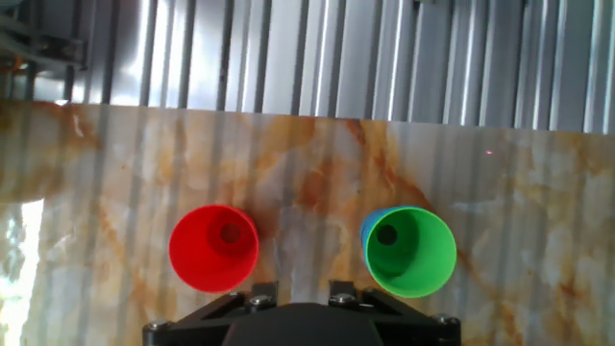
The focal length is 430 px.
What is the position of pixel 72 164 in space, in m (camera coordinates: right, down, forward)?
(-0.233, -0.004, 0.428)

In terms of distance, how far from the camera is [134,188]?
428mm

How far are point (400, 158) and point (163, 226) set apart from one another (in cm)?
24.1

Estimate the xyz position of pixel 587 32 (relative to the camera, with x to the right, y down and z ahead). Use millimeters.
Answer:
(267, -132, 419)

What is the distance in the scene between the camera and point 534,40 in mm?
420

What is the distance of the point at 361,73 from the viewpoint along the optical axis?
0.423 m

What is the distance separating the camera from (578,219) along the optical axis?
0.421 metres

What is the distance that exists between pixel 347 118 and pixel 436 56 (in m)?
0.105

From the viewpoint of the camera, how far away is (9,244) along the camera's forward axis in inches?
16.96

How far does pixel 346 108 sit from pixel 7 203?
347mm

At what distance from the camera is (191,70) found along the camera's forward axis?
0.426 metres

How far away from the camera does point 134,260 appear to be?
42.9 centimetres

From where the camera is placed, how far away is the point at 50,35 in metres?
0.424

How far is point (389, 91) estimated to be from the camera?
42.3cm

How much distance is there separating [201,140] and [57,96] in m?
0.148

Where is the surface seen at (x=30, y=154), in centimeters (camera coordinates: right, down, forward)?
(-27.5, -1.5, 42.9)

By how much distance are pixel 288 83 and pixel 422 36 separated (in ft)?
0.450

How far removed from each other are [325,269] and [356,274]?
30 mm
